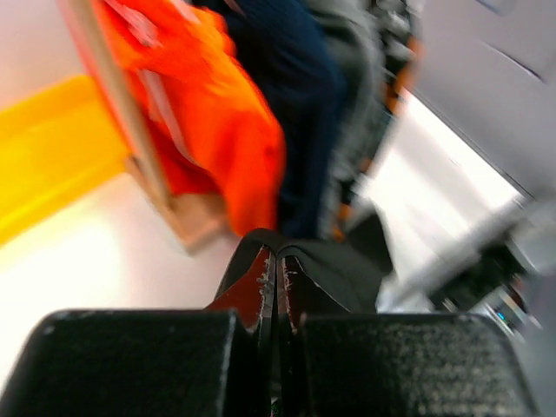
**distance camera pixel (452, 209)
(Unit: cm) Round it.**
about 70 cm

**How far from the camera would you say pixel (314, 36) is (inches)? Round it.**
about 11 in

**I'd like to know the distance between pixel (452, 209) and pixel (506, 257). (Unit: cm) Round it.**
about 21 cm

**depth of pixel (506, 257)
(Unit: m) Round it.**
about 0.51 m

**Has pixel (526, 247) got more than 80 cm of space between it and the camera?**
no

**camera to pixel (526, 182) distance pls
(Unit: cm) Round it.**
about 77 cm

